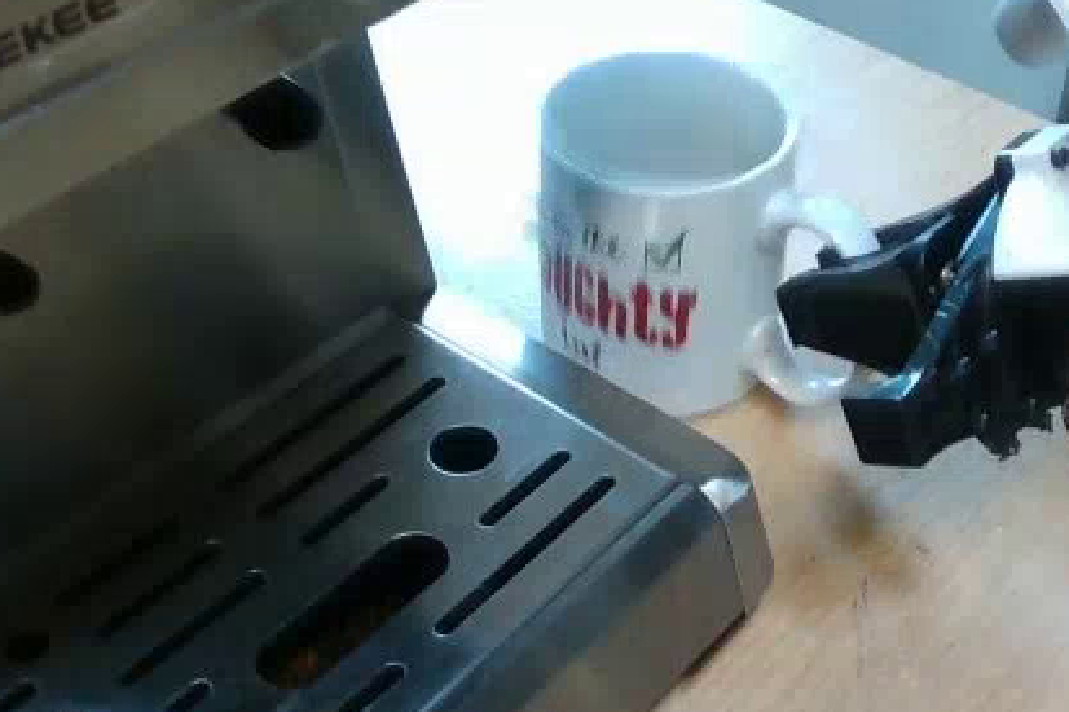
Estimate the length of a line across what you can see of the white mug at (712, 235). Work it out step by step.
True size ≈ 9.1 cm
Opposite edges: (537, 235), (829, 235)
Size in the image = 829 - 537 = 292 px
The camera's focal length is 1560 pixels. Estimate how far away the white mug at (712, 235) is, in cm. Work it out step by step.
Depth = focal length * true size / size in the image = 1560 * 9.1 / 292 = 48.6 cm
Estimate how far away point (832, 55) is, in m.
0.690
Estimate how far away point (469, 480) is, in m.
0.418
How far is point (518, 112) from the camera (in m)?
0.644
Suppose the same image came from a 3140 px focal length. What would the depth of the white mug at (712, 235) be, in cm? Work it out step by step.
Depth = focal length * true size / size in the image = 3140 * 9.1 / 292 = 97.9 cm
